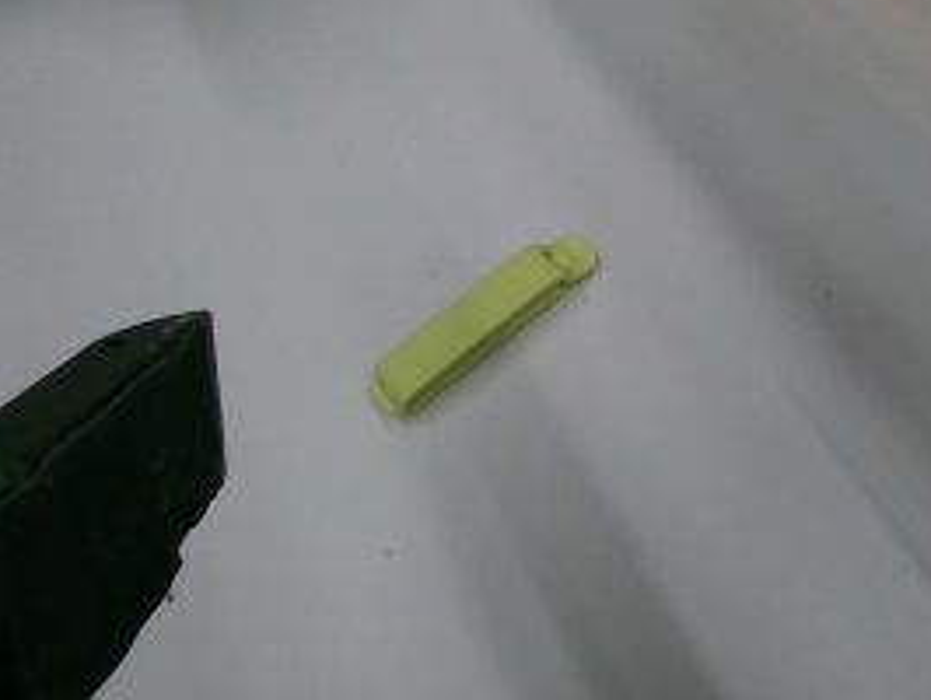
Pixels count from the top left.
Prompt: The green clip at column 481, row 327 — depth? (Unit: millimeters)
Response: 190 millimeters

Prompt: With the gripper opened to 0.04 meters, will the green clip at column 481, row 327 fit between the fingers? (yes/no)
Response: yes

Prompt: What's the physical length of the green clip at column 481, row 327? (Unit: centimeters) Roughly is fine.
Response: 7 centimeters

